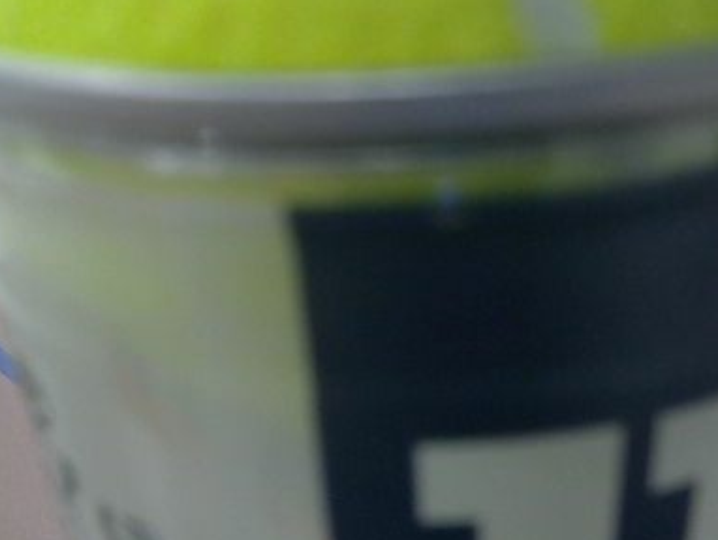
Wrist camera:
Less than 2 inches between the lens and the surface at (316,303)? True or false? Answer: false
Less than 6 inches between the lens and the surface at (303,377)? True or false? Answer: true
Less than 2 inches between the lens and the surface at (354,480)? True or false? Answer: false
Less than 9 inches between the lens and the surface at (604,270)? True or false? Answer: true
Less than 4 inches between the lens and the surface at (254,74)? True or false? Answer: false
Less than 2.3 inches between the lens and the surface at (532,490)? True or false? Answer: false
